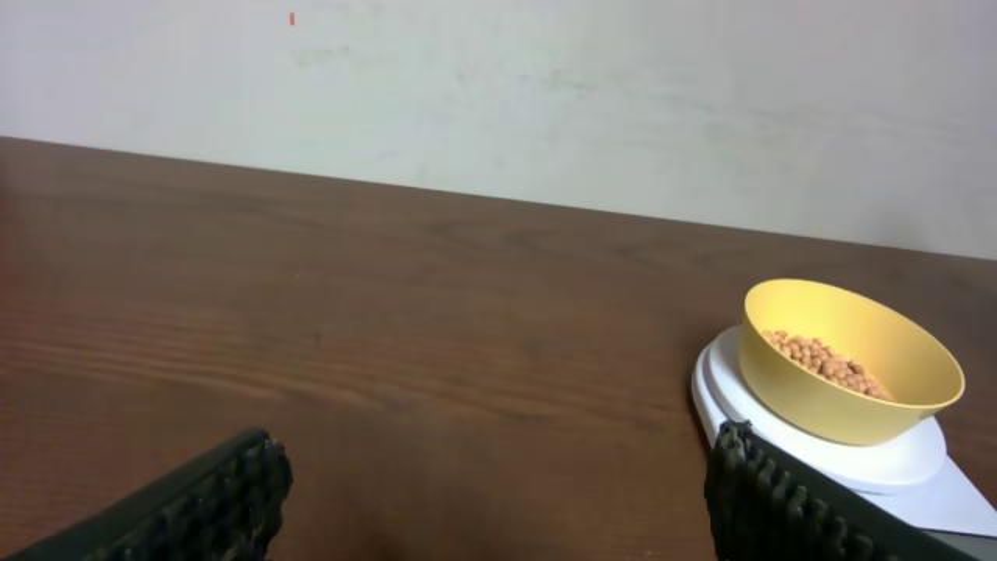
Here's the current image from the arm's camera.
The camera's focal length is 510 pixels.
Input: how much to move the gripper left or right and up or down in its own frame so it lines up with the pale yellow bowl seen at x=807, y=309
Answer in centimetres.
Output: Aligning the claw with the pale yellow bowl seen at x=807, y=309 in the gripper's frame takes 21.5 cm right and 10.0 cm down.
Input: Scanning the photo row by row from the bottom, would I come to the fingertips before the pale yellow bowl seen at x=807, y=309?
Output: Yes.
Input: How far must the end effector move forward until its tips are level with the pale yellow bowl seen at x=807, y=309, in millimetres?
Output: 239 mm.
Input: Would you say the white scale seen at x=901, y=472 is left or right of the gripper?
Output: The answer is right.
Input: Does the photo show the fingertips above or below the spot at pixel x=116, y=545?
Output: The fingertips appear above the spot at pixel x=116, y=545 in the photo.
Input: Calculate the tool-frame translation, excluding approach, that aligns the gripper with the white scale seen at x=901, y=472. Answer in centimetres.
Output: The in-plane displacement from the gripper axis to the white scale seen at x=901, y=472 amounts to 22.0 cm right and 14.3 cm down.
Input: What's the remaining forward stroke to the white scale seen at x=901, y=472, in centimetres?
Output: Roughly 13.1 cm ahead of the tips.
